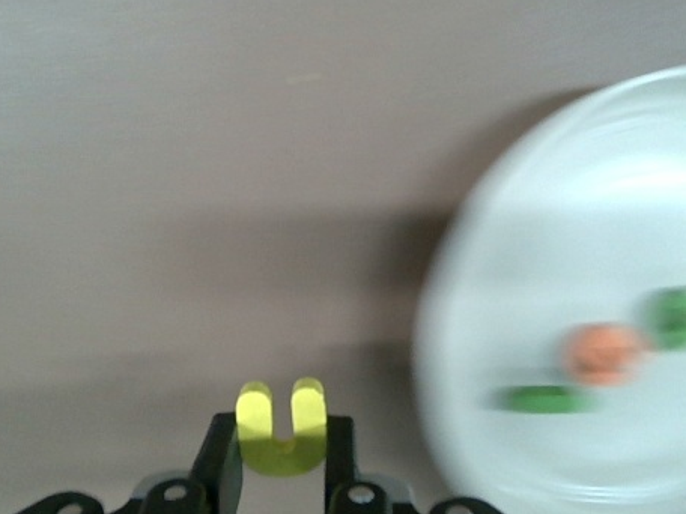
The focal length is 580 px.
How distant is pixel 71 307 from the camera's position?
0.206 m

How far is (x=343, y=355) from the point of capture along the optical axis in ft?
0.742

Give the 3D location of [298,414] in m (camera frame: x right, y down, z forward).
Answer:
(-0.011, 0.040, 0.149)

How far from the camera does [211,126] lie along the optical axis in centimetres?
20.2

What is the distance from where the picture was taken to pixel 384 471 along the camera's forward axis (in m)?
0.239

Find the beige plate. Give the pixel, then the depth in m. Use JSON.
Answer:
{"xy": [623, 178], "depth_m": 0.225}

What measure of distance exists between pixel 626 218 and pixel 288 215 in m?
0.131

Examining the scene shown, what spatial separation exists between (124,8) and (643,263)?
0.216 meters

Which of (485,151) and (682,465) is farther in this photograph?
(682,465)

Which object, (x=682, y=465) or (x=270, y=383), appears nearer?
(x=270, y=383)

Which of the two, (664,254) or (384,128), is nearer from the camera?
(384,128)

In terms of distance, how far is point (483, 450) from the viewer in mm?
228

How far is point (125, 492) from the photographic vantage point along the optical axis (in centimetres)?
22.3

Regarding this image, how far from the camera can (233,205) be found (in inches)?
8.21

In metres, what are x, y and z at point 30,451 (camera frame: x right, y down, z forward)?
(-0.117, 0.073, 0.214)

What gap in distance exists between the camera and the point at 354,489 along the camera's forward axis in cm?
11.8

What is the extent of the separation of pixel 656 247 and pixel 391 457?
135 millimetres
